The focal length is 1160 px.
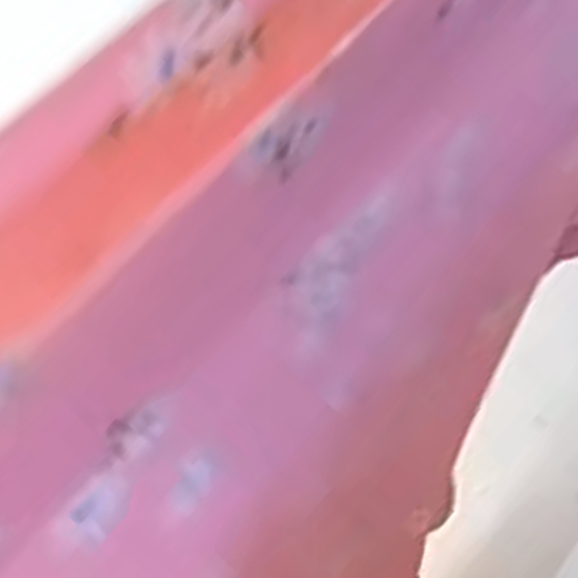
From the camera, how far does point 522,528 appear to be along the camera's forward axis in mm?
440

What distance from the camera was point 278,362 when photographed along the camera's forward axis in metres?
0.128

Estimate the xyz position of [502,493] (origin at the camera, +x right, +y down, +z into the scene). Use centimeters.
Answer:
(7.7, 7.5, 44.1)

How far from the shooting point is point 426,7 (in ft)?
0.376

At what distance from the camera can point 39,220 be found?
0.308 feet

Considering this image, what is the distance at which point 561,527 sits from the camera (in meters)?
0.447

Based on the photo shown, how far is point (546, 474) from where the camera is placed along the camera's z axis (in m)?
0.453

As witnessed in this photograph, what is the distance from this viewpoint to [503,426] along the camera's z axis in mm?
453

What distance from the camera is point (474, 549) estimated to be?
0.424 m

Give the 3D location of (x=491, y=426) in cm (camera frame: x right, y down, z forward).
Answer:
(7.5, 5.2, 45.2)

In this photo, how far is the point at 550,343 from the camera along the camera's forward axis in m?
0.470
